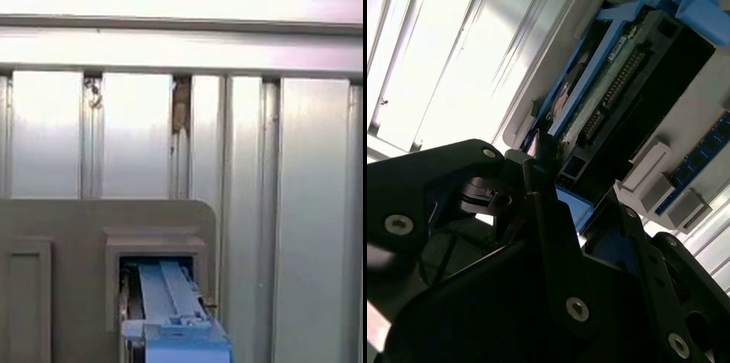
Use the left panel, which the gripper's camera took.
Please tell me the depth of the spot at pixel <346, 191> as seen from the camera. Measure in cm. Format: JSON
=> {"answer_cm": 28.8}
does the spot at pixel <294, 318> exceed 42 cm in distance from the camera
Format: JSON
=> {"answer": false}
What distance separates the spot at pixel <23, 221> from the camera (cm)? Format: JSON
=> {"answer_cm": 26.1}
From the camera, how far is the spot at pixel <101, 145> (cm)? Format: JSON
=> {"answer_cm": 27.6}
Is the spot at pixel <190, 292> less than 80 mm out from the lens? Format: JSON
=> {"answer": false}
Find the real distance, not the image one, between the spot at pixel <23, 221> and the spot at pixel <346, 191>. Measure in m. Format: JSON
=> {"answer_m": 0.146}
